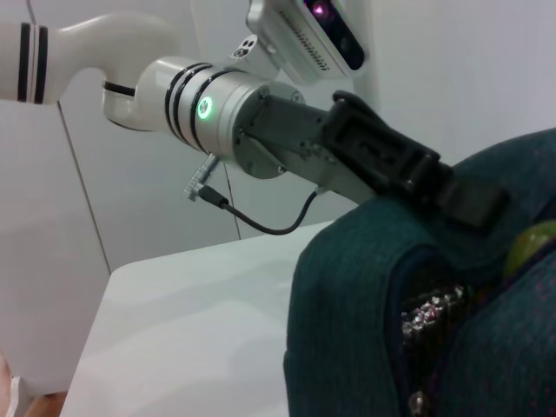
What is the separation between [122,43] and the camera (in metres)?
0.443

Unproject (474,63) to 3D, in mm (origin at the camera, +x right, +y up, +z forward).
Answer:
(289, 221, 802)

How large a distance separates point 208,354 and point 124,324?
0.127 metres

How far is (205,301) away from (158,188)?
3.223 feet

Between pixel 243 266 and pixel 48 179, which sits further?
pixel 48 179

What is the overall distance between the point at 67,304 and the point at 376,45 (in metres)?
1.192

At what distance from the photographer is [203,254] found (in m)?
0.713

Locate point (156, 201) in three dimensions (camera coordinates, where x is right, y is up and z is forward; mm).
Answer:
(-368, 26, 1527)

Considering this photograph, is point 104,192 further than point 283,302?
Yes

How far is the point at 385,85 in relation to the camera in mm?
1179

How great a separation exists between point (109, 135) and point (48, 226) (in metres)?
0.339

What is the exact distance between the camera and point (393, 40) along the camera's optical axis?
3.540 feet

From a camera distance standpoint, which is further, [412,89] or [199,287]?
[412,89]

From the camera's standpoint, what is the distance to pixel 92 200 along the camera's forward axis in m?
1.529

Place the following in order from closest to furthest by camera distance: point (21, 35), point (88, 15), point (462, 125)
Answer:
point (21, 35)
point (462, 125)
point (88, 15)

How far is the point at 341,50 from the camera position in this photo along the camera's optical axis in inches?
14.47

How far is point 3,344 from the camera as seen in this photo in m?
1.682

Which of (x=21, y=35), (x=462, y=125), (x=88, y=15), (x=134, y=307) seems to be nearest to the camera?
(x=21, y=35)

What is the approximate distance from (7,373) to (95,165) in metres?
0.787

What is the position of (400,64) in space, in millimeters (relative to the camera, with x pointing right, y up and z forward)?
(236, 293, 1067)

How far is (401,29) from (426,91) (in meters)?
0.142

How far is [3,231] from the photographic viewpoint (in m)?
1.545

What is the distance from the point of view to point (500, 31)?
0.717 metres
